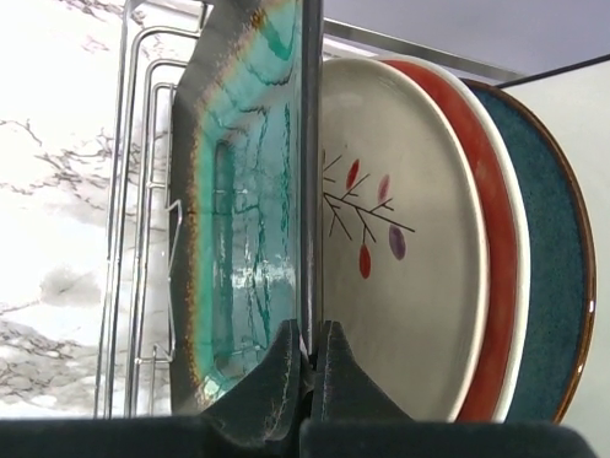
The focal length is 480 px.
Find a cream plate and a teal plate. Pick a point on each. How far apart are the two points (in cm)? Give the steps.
Cream plate: at (406, 256), depth ≈ 18.8 cm
Teal plate: at (559, 227), depth ≈ 17.1 cm
Difference across the image ≈ 5.3 cm
Depth difference = 18.8 - 17.1 = 1.7 cm
Straight-line distance = √(difference across the image² + depth difference²) = √(5.3² + 1.7²) = 5.6 cm
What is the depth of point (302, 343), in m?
0.124
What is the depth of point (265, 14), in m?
0.167
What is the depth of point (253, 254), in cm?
20.9
